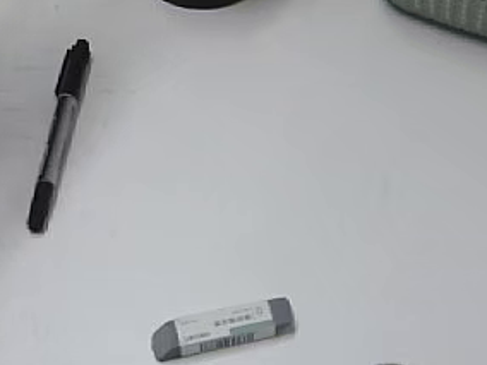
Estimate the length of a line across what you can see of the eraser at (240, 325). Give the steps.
Actual size ≈ 6.4 cm
Edges: (153, 344), (294, 314)
Apparent size = √((294 − 153)² + (344 − 314)²) = 144 px
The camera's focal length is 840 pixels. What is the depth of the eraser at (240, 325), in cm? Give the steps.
Depth = focal length × actual size ÷ apparent size = 840 × 6.4 ÷ 144 = 37.3 cm
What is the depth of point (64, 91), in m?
0.458
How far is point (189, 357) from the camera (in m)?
0.375
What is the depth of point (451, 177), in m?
0.443
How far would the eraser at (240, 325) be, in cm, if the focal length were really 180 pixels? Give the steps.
Depth = focal length × actual size ÷ apparent size = 180 × 6.4 ÷ 144 = 8.0 cm
